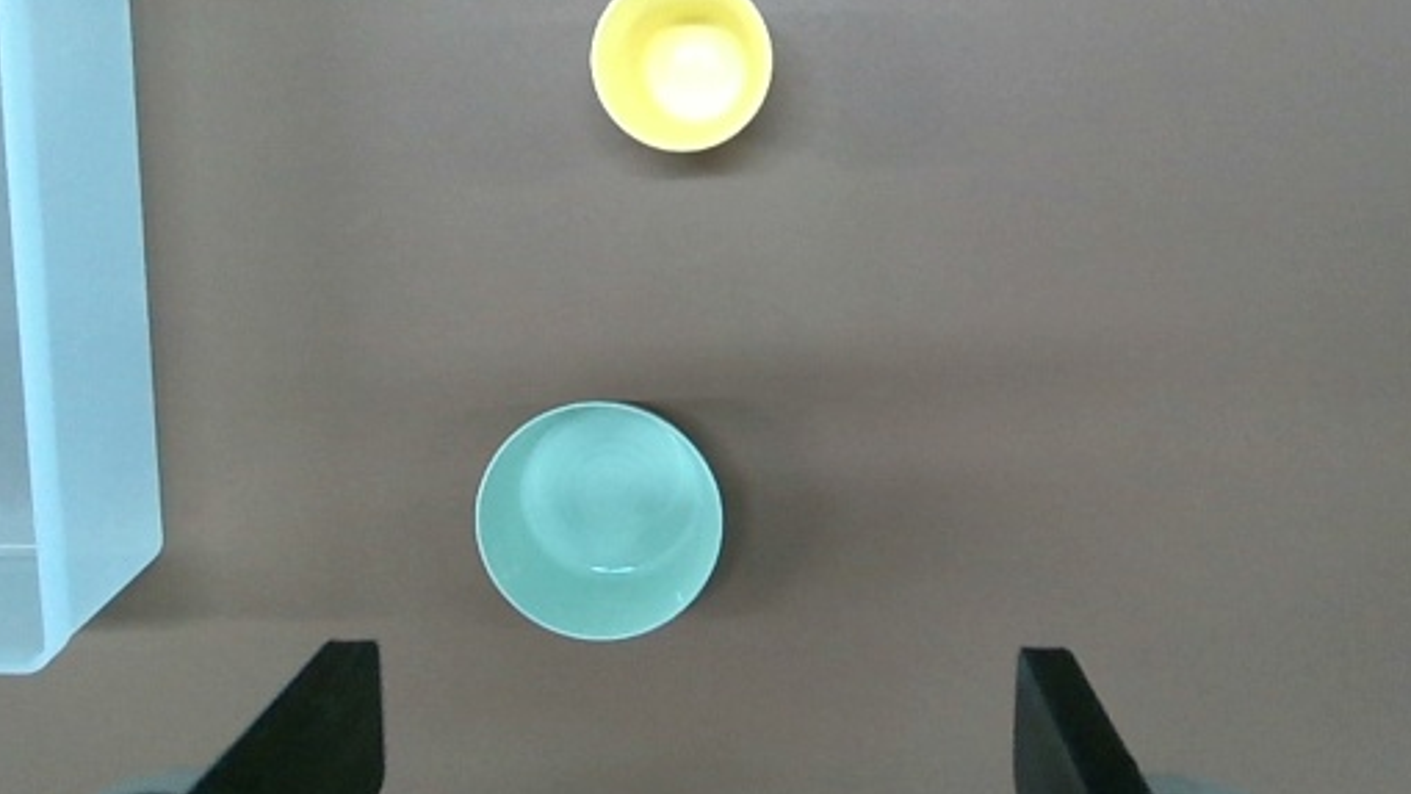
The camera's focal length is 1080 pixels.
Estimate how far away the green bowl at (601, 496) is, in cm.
54.7
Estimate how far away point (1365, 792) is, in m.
0.592
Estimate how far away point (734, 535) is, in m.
0.569
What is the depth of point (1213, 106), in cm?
54.2
